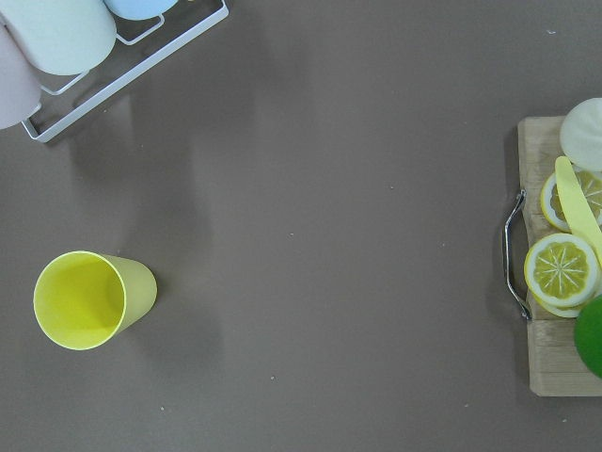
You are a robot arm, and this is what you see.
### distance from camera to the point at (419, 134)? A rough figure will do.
approx. 40cm

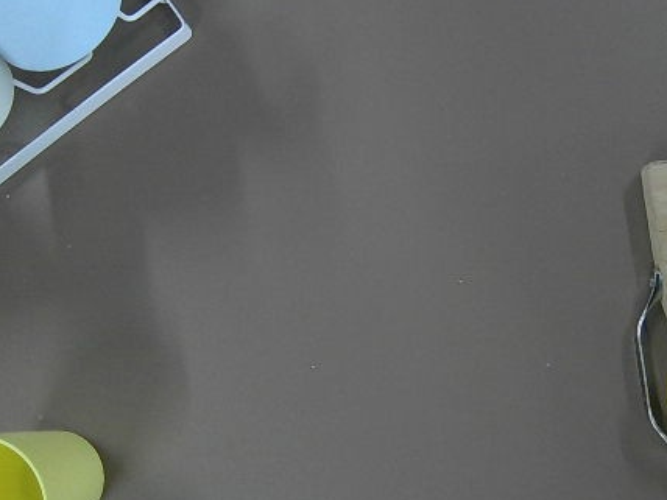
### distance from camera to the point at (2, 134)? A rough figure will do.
approx. 47cm

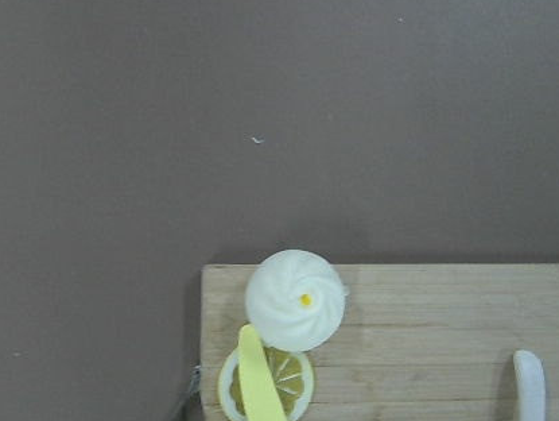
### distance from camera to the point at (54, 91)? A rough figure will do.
approx. 39cm

